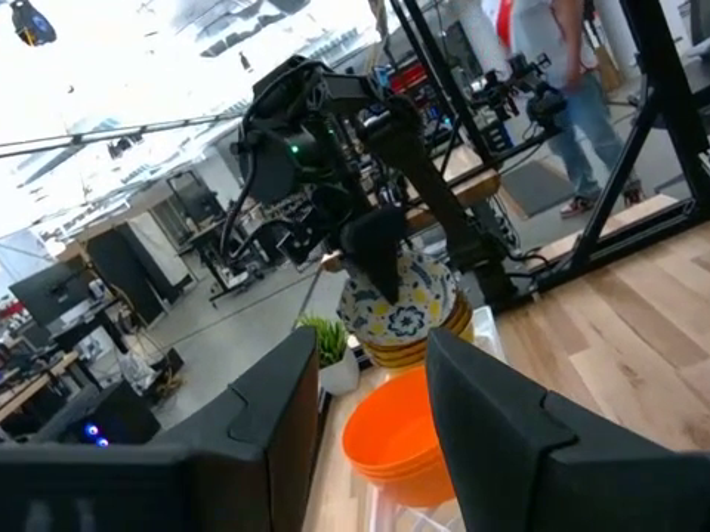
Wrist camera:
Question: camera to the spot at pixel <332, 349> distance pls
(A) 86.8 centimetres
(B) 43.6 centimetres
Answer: (A)

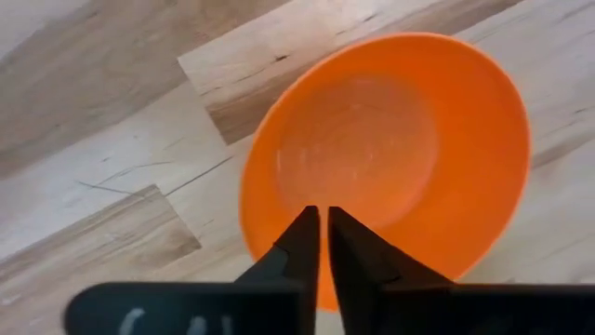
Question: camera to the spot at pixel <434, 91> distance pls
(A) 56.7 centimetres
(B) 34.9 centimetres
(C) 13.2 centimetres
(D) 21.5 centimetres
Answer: (C)

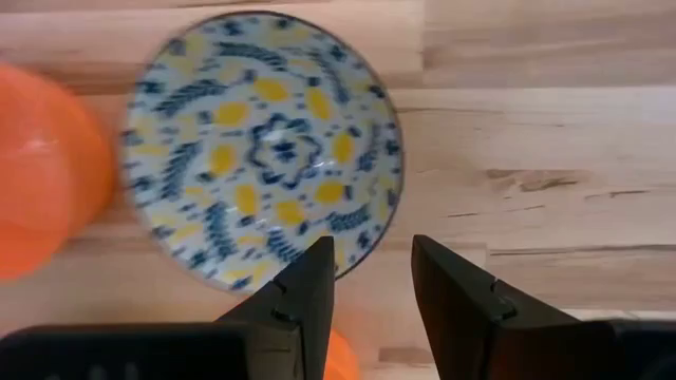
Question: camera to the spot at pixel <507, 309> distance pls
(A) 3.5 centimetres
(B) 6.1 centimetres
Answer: (B)

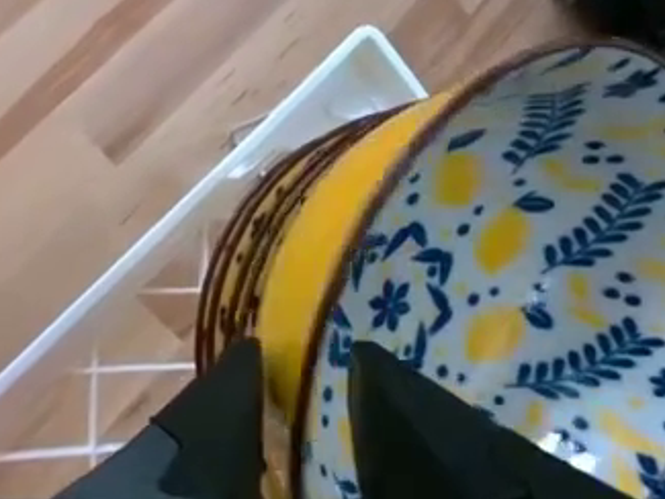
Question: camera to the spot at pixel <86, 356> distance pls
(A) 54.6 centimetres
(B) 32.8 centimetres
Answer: (B)

